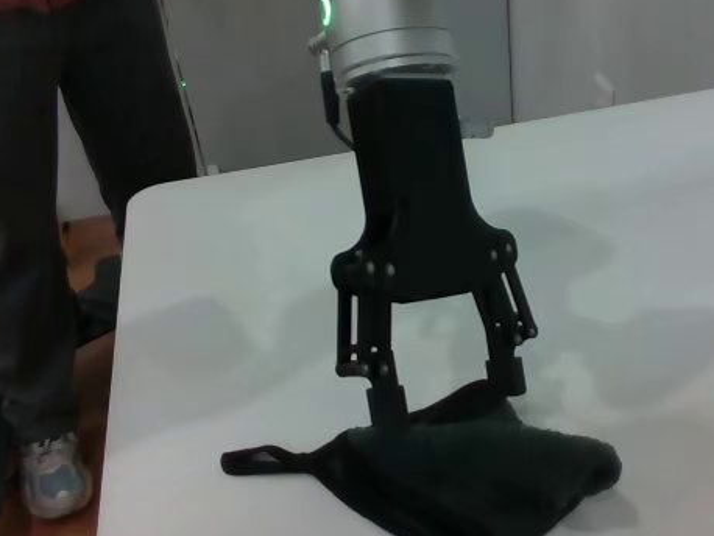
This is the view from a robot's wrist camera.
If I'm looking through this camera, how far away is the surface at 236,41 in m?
1.99 meters
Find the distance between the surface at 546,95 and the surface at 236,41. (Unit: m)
0.65 meters
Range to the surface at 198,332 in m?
0.55 meters
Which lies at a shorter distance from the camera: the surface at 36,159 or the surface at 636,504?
The surface at 636,504
